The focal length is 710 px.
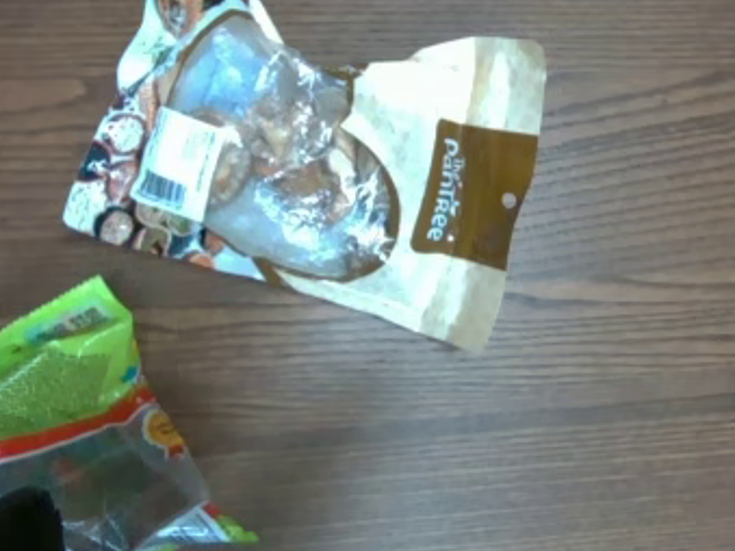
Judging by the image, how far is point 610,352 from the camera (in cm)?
39.3

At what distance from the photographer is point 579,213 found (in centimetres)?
39.7

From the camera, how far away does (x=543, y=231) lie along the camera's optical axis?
0.394 meters

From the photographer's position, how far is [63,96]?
0.380 meters

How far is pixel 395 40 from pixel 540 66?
0.083 meters

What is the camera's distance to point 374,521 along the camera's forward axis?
1.243 feet

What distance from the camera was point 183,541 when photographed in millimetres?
309

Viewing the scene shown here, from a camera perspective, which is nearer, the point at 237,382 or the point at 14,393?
the point at 14,393

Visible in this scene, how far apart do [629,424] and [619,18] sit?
0.237m

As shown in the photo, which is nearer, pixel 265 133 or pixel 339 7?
pixel 265 133

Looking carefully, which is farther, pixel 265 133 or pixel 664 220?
pixel 664 220

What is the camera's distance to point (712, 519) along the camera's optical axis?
39.2 cm

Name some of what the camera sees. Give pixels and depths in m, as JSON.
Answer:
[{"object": "tan pouch", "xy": [321, 183], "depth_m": 0.358}, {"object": "green bag", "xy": [40, 434], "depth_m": 0.317}]

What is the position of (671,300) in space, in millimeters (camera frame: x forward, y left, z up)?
(398, -177, -15)

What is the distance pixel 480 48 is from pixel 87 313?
237 millimetres

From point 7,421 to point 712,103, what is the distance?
0.407 meters

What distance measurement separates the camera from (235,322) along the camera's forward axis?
0.380 meters

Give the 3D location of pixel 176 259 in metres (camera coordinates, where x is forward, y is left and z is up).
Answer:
(0.378, 0.099, 0.008)
